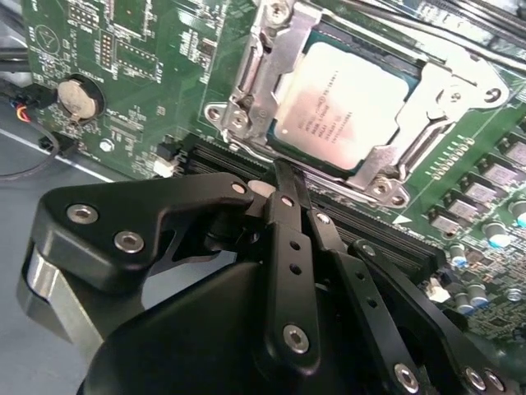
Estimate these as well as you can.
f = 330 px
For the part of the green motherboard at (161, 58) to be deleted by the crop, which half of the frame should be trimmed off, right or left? left
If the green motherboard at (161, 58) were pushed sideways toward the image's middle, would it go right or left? right
